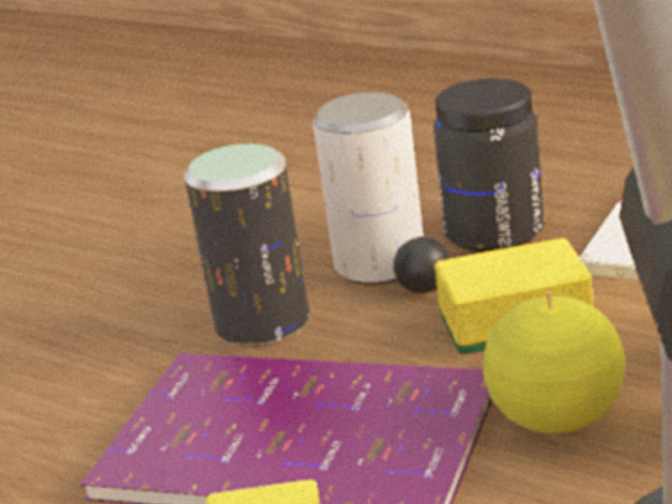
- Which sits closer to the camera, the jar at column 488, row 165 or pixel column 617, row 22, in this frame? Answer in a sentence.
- In the comparison between the jar at column 488, row 165 and pixel column 617, row 22, the closer to the camera is pixel column 617, row 22.
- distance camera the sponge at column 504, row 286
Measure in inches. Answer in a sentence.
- The sponge at column 504, row 286 has a depth from the camera of 35.0 inches.
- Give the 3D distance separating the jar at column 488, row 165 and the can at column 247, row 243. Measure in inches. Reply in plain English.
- Straight-line distance, the jar at column 488, row 165 to the can at column 247, row 243: 7.5 inches.
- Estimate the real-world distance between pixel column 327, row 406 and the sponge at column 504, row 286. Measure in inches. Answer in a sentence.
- The distance separating pixel column 327, row 406 and the sponge at column 504, row 286 is roughly 5.5 inches.
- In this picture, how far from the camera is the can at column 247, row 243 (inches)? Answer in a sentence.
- The can at column 247, row 243 sits 35.6 inches from the camera.
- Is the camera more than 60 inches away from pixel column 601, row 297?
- no
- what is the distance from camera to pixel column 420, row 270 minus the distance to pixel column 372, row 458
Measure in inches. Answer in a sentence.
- Pixel column 420, row 270 is more remote from the camera than pixel column 372, row 458 by 6.5 inches.
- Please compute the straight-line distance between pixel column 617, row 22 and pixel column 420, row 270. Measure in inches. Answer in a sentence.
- Pixel column 617, row 22 and pixel column 420, row 270 are 17.4 inches apart.
